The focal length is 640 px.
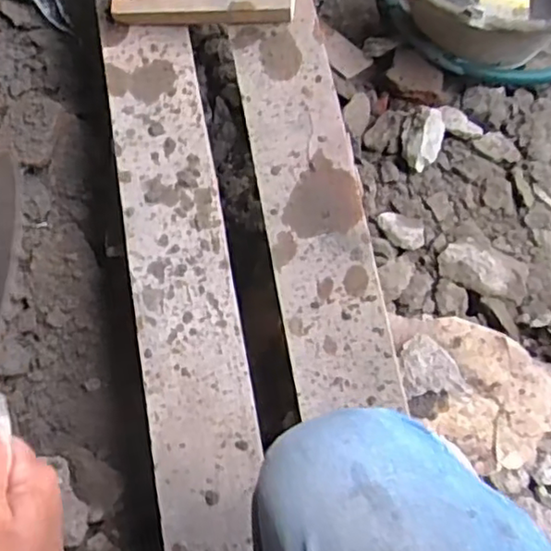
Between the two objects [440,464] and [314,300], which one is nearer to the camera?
[440,464]

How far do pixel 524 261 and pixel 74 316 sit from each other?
567 millimetres

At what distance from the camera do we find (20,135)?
0.853 meters

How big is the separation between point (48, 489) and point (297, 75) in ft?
1.670

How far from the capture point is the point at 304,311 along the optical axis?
0.706 m

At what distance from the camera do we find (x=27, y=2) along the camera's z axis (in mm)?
942

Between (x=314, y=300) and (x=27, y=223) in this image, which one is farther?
(x=27, y=223)

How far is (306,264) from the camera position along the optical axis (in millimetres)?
711

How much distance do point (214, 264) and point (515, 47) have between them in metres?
0.513

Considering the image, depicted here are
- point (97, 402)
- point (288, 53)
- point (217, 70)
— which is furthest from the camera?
point (217, 70)

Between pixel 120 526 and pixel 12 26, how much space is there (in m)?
0.734

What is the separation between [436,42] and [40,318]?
0.671 meters

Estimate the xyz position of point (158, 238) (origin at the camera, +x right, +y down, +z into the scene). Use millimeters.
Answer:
(-132, -43, 719)

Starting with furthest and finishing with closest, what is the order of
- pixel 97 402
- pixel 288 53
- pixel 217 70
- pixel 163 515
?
pixel 217 70 > pixel 97 402 > pixel 288 53 > pixel 163 515

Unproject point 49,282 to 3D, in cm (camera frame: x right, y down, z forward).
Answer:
(-30.1, 0.9, 84.5)

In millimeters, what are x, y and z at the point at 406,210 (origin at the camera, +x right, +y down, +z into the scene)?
(170, -87, 854)

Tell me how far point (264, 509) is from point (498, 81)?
71.5cm

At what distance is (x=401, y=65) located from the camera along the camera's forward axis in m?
0.921

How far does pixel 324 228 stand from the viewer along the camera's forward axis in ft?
2.339

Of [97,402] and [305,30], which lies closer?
[305,30]

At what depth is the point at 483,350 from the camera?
29.78 inches

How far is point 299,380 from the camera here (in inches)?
27.53

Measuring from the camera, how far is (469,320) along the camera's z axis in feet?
2.535
